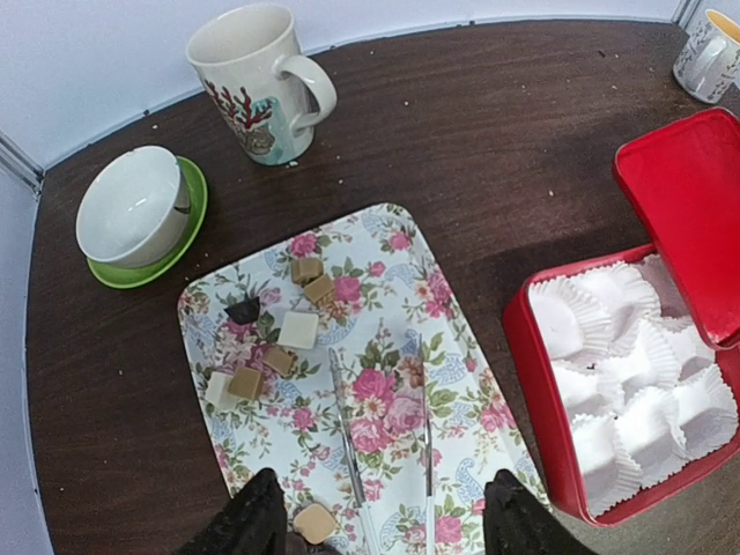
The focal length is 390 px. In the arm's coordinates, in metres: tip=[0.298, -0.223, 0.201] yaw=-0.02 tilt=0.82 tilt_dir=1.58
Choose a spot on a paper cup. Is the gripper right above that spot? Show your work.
Paper cup: at (571, 318)
Going straight down, the gripper lands at: (392, 460)
Offset right in the picture ≈ 0.147 m
Offset up in the picture ≈ 0.104 m
Picture right, in the arm's axes = (cos(yaw), sin(yaw)) = (cos(-0.02), sin(-0.02)) = (1.000, -0.020)
Picture up, in the arm's axes = (-sin(yaw), cos(yaw)) = (0.020, 1.000)
Move = offset right · picture right + offset up · picture up = 0.147 · (1.000, -0.020) + 0.104 · (0.020, 1.000) = (0.149, 0.101) m
Goal = tip + move = (0.298, -0.223) + (0.149, 0.101) = (0.447, -0.122) m
Distance to move = √(0.149² + 0.101²) = 0.180 m
Lined up (within 0.02 m)? 0.180 ≥ 0.02, so no
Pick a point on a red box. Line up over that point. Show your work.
Red box: at (692, 222)
Going straight down, the gripper lands at: (392, 460)
Offset right in the picture ≈ 0.248 m
Offset up in the picture ≈ 0.159 m
Picture right, in the arm's axes = (cos(yaw), sin(yaw)) = (cos(-0.02), sin(-0.02)) = (1.000, -0.020)
Picture up, in the arm's axes = (-sin(yaw), cos(yaw)) = (0.020, 1.000)
Move = offset right · picture right + offset up · picture up = 0.248 · (1.000, -0.020) + 0.159 · (0.020, 1.000) = (0.251, 0.154) m
Goal = tip + move = (0.298, -0.223) + (0.251, 0.154) = (0.549, -0.069) m
Distance to move = √(0.251² + 0.154²) = 0.294 m
Lined up before moving (within 0.02 m)? 0.294 ≥ 0.02, so no
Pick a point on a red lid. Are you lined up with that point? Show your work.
Red lid: at (676, 174)
Going straight down, the gripper lands at: (392, 460)
Offset right in the picture ≈ 0.246 m
Offset up in the picture ≈ 0.204 m
Picture right, in the arm's axes = (cos(yaw), sin(yaw)) = (cos(-0.02), sin(-0.02)) = (1.000, -0.020)
Picture up, in the arm's axes = (-sin(yaw), cos(yaw)) = (0.020, 1.000)
Move = offset right · picture right + offset up · picture up = 0.246 · (1.000, -0.020) + 0.204 · (0.020, 1.000) = (0.250, 0.199) m
Goal = tip + move = (0.298, -0.223) + (0.250, 0.199) = (0.548, -0.024) m
Distance to move = √(0.250² + 0.199²) = 0.320 m
Lined up (within 0.02 m)? 0.320 ≥ 0.02, so no
